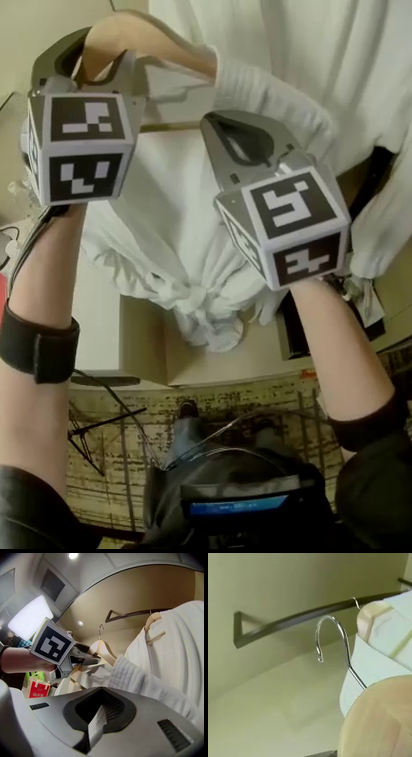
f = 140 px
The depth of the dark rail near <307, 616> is 0.367 m.
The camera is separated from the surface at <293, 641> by 0.633 m.
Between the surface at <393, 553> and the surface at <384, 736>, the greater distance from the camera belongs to the surface at <393, 553>.
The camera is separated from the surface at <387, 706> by 0.078 m.
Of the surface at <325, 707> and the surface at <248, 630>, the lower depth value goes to the surface at <325, 707>.
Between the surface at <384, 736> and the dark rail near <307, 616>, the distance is 0.338 m.
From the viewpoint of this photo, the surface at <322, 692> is 0.506 m away.
